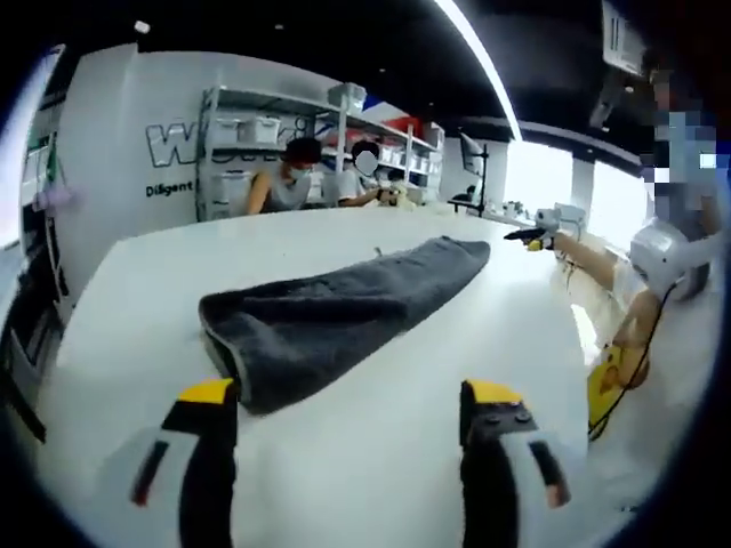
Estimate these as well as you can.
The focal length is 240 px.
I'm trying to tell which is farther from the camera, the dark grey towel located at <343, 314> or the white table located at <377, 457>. dark grey towel
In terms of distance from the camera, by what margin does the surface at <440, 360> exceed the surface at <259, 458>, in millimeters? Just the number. 115
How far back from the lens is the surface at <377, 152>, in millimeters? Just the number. 2075
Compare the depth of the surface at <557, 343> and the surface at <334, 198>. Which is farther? surface at <334, 198>
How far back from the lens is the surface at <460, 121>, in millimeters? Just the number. 4849
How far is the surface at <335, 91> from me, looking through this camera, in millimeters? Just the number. 2817
